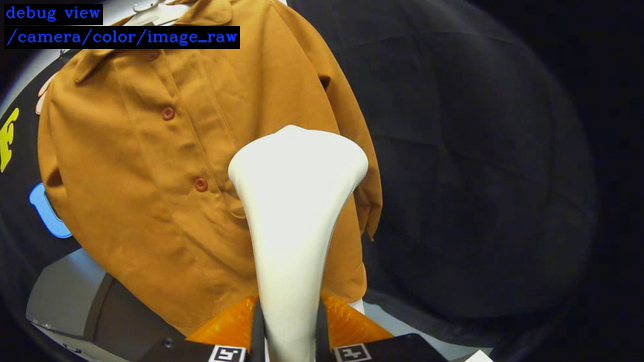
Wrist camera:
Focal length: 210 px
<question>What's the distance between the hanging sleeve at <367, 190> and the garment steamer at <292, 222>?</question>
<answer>roughly 28.3 cm</answer>
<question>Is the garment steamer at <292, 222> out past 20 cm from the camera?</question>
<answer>no</answer>
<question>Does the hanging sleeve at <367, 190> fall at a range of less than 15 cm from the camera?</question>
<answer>no</answer>
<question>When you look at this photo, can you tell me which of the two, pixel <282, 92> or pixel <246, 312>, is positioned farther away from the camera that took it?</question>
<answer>pixel <282, 92></answer>
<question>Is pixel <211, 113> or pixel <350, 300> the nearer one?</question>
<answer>pixel <211, 113></answer>
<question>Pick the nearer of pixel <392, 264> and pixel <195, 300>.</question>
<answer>pixel <195, 300></answer>
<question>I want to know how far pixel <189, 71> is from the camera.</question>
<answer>roughly 18.0 cm</answer>
